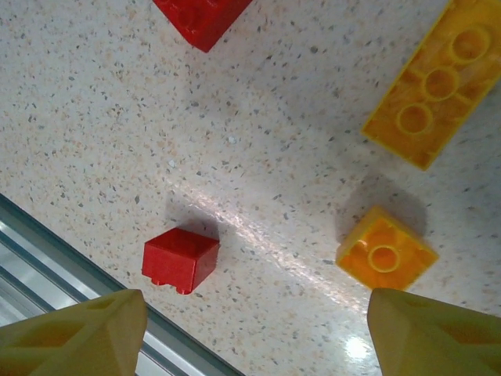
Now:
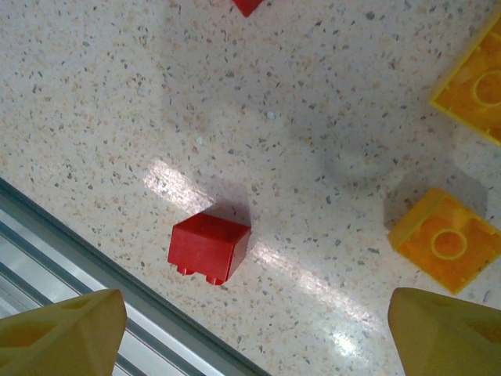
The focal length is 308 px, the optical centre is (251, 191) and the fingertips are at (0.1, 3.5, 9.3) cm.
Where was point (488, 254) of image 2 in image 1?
[418, 268]
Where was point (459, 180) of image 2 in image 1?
[401, 198]
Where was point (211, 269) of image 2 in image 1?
[179, 281]
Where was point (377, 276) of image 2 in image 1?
[332, 285]
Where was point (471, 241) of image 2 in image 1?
[403, 256]
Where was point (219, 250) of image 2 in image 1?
[185, 264]
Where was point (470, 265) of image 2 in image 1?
[402, 277]
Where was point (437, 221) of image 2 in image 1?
[374, 238]
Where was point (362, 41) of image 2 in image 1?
[308, 73]
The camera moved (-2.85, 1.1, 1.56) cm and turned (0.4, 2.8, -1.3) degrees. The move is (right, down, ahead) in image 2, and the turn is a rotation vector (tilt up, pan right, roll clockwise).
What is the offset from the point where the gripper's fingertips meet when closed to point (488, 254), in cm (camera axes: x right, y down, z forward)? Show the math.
Match in image 1: (418, 268)
Lens distortion: small
With the camera's turn undone = (418, 268) rotated by (-0.4, -2.8, 1.3) degrees = (398, 272)
Parallax in x = 398 - 488 = -90 px
Pixels from centre = 398 - 251 = 147 px
Depth = (focal length × move right - pixels from centre × move ahead) / parallax = (308 × (-2.85) - 147 × 1.56) / (-90) = (-877.8 - 229.32) / (-90) = -1107.12 / (-90) = 12.3 cm
Right of the camera ≈ 9.6 cm
Down from the camera ≈ 2.6 cm
From the fingertips = (right, down, depth) - fingertips = (9.6, 2.6, 12.3) - (0.1, 3.5, 9.3) = (9.5, -0.9, 3.0) cm
Between the fingers? no
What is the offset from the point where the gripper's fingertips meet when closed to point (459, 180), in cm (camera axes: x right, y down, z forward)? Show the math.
Match in image 1: (401, 198)
Lens distortion: small
With the camera's turn undone = (401, 198) rotated by (-0.4, -2.8, 1.3) degrees = (383, 203)
Parallax in x = 383 - 459 = -76 px
Pixels from centre = 383 - 251 = 132 px
Depth = (focal length × move right - pixels from centre × move ahead) / parallax = (308 × (-2.85) - 132 × 1.56) / (-76) = (-877.8 - 205.92) / (-76) = -1083.72 / (-76) = 14.3 cm
Right of the camera = (x - centre x) × depth / focal length = (459 - 251) × 14.3 / 308 = 9.7 cm
Down from the camera = (y - centre y) × depth / focal length = (180 - 191) × 14.3 / 308 = -0.5 cm
From the fingertips = (right, down, depth) - fingertips = (9.7, -0.5, 14.3) - (0.1, 3.5, 9.3) = (9.6, -4.0, 5.0) cm
Between the fingers? no
